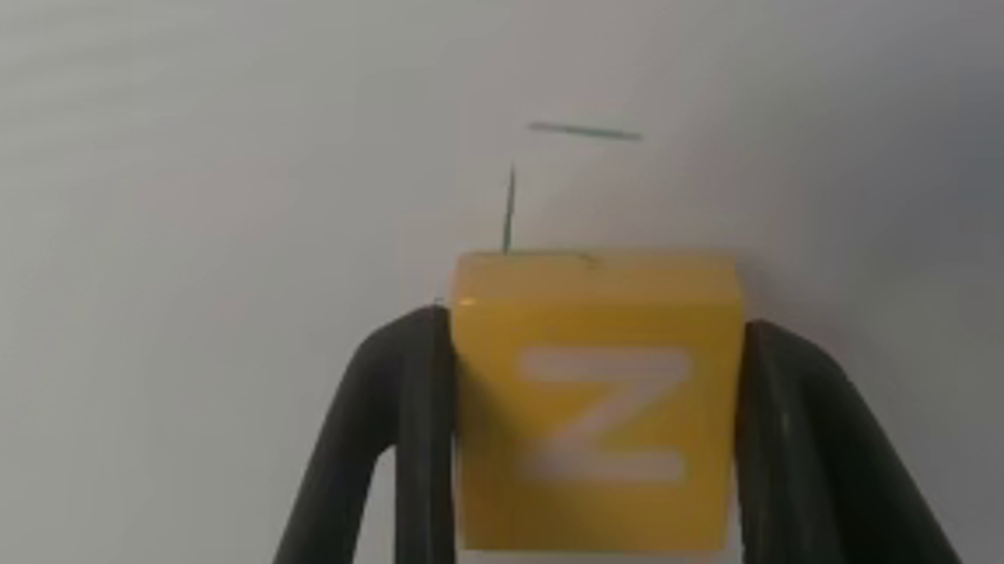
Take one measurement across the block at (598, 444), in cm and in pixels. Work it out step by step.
Physical size ≈ 3.3 cm
Opposite edges: (598, 253), (598, 551)
Apparent size = 551 − 253 = 298 px
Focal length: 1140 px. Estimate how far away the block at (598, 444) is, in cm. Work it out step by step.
Depth = focal length × physical size ÷ apparent size = 1140 × 3.3 ÷ 298 = 12.6 cm
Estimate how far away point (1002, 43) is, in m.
0.123
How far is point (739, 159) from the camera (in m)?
0.130
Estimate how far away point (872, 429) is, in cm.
10.6
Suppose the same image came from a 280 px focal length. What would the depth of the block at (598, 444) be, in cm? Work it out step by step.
Depth = focal length × physical size ÷ apparent size = 280 × 3.3 ÷ 298 = 3.1 cm
